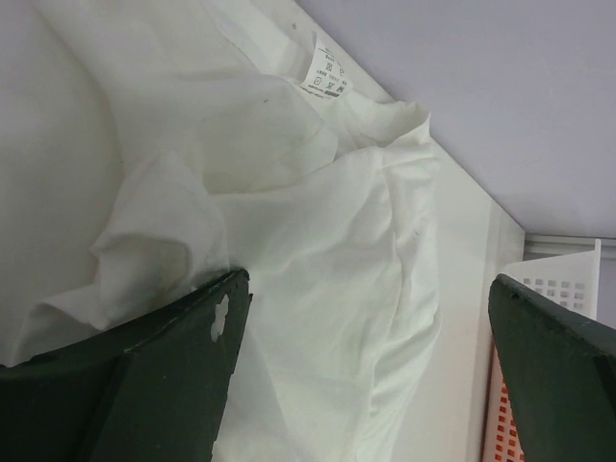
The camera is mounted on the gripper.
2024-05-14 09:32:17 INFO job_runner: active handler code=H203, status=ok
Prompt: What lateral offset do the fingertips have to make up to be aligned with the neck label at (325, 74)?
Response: Left 1.7 centimetres

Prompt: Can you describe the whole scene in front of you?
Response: A heap of white cloth fills much of the view, with folds and a small white tag carrying dark print near the top. Two dark gripper fingers reach in from the bottom corners. On the right, past the edge of the pale surface, there is a white perforated panel with something reddish-orange showing near it.

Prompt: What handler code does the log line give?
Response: H203

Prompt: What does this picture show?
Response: It shows crumpled white fabric with a small printed tag, lying on a pale surface between two dark gripper fingers.

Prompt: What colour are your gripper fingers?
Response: They are black.

